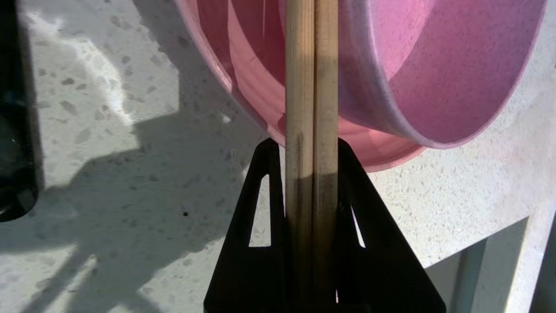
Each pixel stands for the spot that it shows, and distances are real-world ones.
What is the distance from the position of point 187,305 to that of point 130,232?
4.3 cm

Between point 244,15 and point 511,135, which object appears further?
point 511,135

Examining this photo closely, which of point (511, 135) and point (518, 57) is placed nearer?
point (518, 57)

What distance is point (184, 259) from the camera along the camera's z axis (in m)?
0.130

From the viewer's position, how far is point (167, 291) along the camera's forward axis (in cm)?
12.8

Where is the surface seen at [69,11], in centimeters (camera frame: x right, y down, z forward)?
(-6.1, -4.3, 9.4)

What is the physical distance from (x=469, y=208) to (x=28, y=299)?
303 millimetres

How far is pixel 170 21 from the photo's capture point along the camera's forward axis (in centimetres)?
11.1

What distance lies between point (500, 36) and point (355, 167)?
0.358 feet

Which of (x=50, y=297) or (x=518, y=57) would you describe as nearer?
(x=50, y=297)

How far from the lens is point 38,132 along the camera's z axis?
0.095 meters

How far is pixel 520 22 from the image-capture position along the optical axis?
150mm

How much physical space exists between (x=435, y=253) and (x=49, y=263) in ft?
0.849

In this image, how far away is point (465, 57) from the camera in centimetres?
16.4

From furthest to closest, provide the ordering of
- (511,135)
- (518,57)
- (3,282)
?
1. (511,135)
2. (518,57)
3. (3,282)

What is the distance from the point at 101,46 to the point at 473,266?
0.522 m

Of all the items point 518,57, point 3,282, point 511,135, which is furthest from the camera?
point 511,135

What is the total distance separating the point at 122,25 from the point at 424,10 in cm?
15.2

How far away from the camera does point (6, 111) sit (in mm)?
86

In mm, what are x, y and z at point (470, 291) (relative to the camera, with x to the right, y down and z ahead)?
(277, 195, 464)

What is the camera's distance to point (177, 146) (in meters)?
0.120

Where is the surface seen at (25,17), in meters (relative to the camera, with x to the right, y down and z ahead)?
(-0.070, -0.039, 0.089)

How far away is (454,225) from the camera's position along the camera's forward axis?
0.269m
